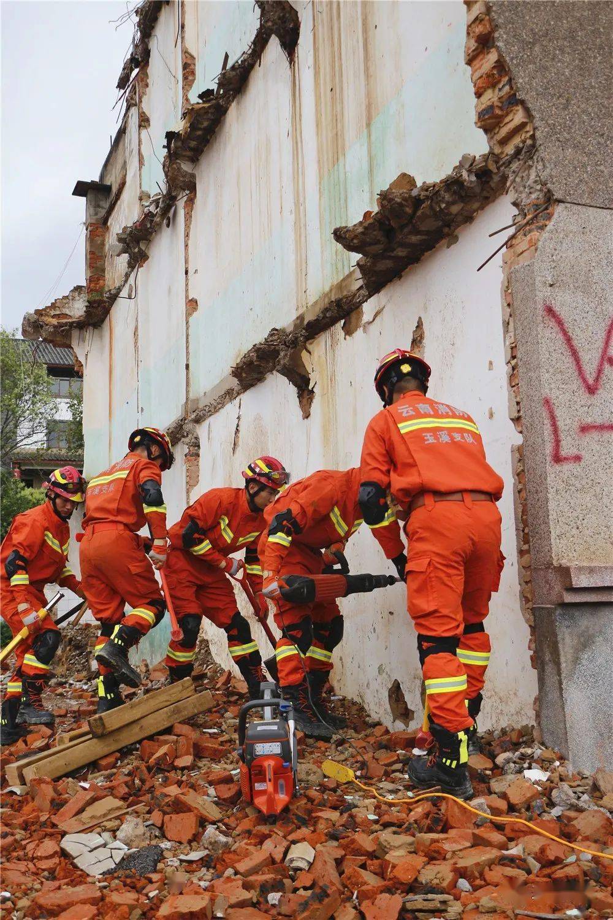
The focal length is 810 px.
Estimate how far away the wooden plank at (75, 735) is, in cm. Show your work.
Endpoints: (55, 742), (90, 731)
True span ≈ 22.2 cm
Apparent span = √((90 − 55)² + (742 − 731)²) = 37 px
Distance = focal length × true span ÷ apparent span = 810 × 22.2 ÷ 37 = 486.0 cm
